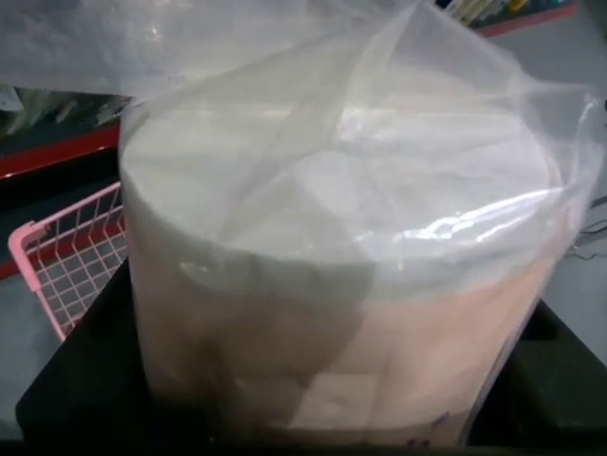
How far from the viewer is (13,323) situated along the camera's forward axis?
1.024 meters

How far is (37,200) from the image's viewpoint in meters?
1.042

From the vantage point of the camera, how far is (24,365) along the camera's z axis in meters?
1.015

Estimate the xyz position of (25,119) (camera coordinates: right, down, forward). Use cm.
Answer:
(-47.8, -18.6, 68.0)

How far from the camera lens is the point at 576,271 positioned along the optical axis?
1.908 metres

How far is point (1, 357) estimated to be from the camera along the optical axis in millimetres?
997

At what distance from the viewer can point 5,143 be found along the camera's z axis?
0.687 meters

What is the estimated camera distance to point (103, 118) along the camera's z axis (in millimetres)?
778

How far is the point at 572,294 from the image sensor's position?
1.861 metres

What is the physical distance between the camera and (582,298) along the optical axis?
1888 millimetres
